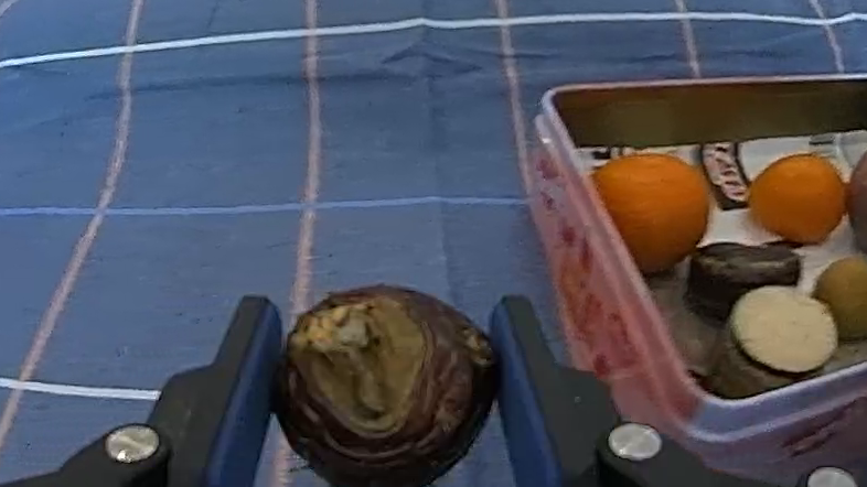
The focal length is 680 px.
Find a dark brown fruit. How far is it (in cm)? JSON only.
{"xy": [387, 407], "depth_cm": 9.9}
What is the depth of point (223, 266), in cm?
23.9
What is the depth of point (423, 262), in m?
0.237
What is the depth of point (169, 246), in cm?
25.0
